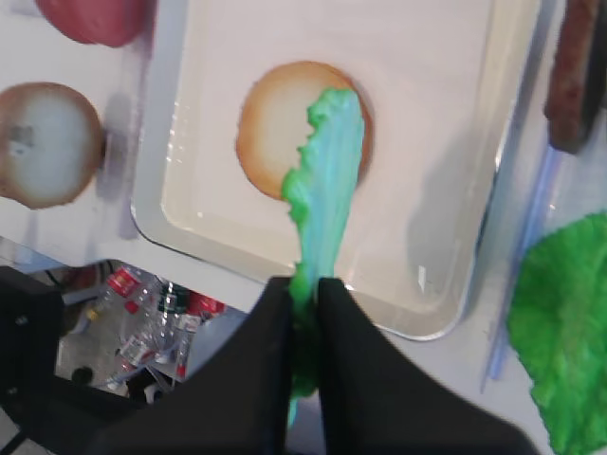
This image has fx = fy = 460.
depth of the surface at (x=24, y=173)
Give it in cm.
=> ~33 centimetres
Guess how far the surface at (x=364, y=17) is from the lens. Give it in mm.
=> ~307 millimetres
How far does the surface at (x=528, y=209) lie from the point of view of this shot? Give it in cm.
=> ~28 centimetres
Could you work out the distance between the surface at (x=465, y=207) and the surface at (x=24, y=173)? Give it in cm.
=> ~30 centimetres
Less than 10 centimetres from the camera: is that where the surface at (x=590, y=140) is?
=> no
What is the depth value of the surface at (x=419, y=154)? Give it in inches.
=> ~12 inches
